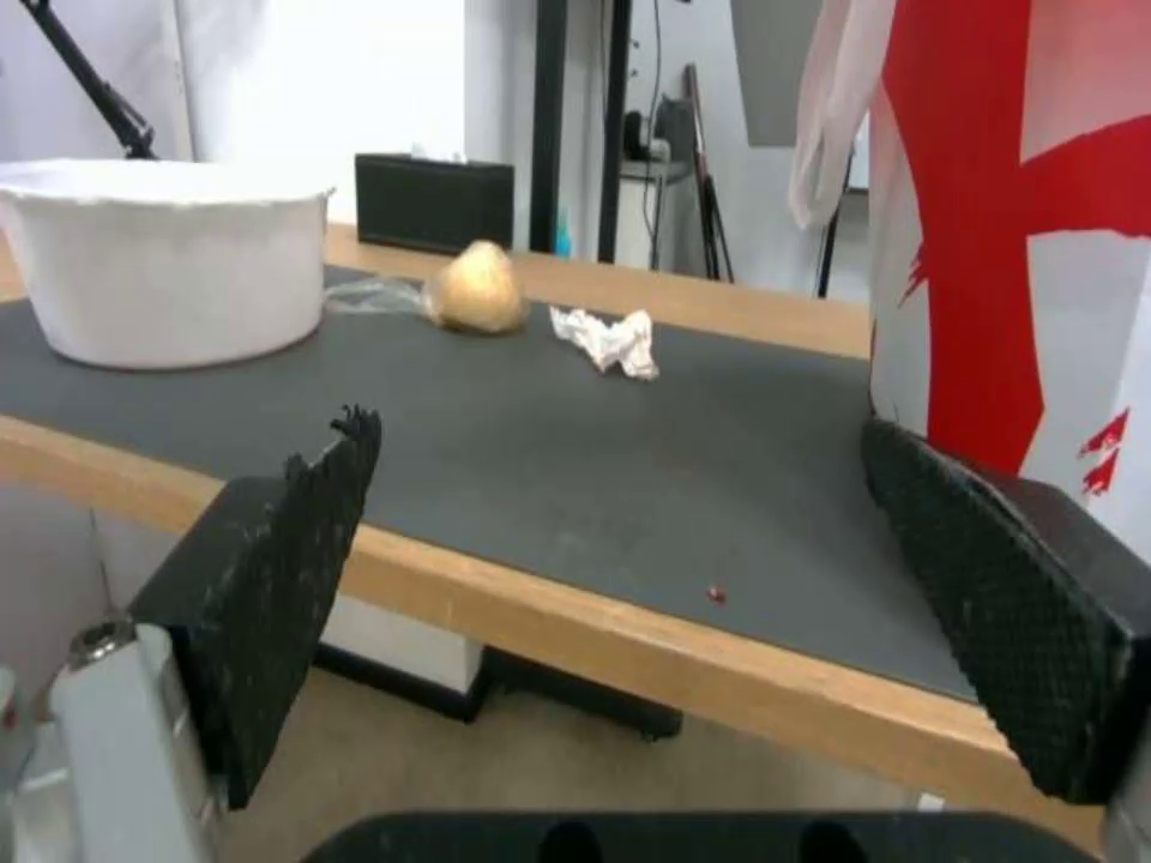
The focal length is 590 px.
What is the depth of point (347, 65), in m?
0.92
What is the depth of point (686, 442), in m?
0.39
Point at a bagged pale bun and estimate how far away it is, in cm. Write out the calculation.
Pixel: (474, 295)
Edges: (428, 309), (516, 277)
Apparent size = √((516 - 428)² + (309 - 277)²) = 94 px
Real size ≈ 8.5 cm
Distance from the camera = focal length · real size / apparent size = 590 · 8.5 / 94 = 53.4 cm
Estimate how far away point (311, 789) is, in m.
1.13
